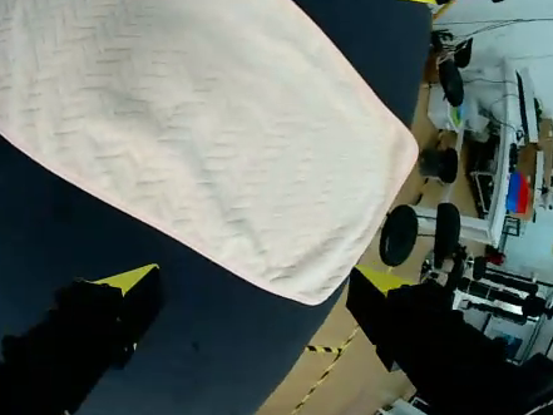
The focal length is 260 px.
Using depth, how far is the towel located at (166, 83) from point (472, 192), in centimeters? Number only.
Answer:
319.3
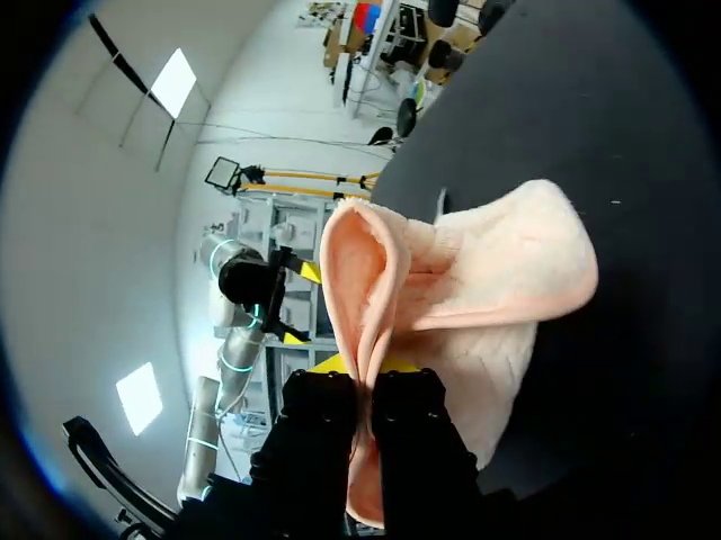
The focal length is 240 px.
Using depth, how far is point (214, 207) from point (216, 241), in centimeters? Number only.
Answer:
212.4
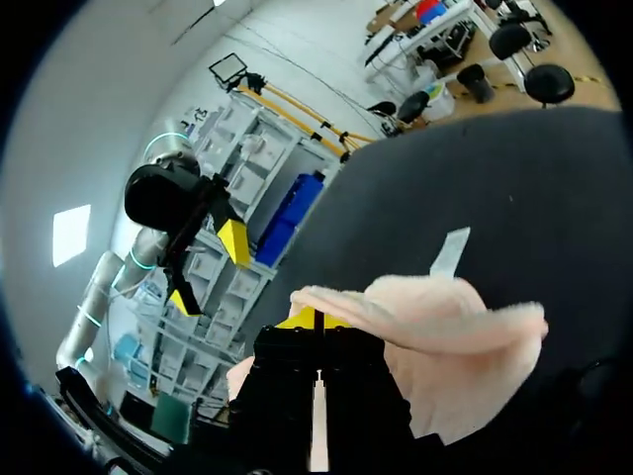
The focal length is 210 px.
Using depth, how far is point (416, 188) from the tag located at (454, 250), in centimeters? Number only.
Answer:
12.1
